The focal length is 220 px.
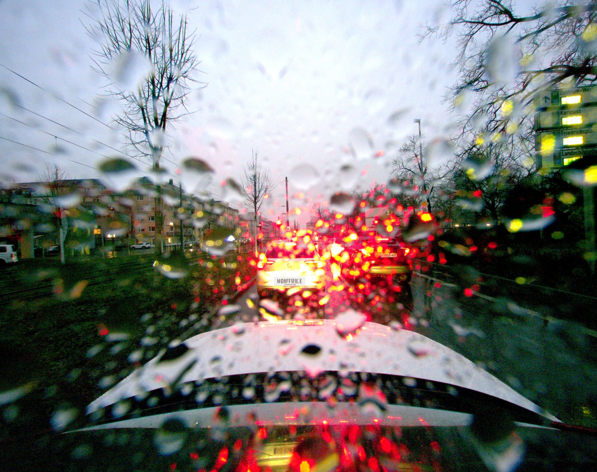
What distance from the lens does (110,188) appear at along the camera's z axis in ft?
197

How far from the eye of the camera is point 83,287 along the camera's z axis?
7264 mm

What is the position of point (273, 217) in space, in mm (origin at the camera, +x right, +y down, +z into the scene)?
(-4119, -2426, 31718)

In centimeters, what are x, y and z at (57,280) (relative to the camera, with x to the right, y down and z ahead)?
(-970, 178, 884)

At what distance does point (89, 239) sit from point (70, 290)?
3903 centimetres

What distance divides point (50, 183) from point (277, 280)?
1882cm

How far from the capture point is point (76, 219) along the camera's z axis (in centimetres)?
3327

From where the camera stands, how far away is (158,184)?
4955 mm

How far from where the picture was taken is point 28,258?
28611 millimetres

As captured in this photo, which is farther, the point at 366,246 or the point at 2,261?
the point at 2,261

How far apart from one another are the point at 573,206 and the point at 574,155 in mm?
21610

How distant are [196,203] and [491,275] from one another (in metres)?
78.9

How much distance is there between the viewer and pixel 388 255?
21.9 ft

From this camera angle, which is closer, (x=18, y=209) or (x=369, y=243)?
(x=369, y=243)

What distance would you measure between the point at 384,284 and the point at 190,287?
560cm

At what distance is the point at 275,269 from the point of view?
206 inches

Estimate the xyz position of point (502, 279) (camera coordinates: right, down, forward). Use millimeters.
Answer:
(6491, 1445, 7240)

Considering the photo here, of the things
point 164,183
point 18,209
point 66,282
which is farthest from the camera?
point 18,209

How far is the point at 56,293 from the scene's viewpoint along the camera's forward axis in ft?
21.0

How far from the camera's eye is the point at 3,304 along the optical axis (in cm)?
542

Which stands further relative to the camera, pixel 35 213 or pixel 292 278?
pixel 35 213

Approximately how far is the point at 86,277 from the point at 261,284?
30.5 ft

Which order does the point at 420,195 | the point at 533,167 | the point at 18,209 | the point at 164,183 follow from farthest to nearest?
1. the point at 18,209
2. the point at 420,195
3. the point at 533,167
4. the point at 164,183
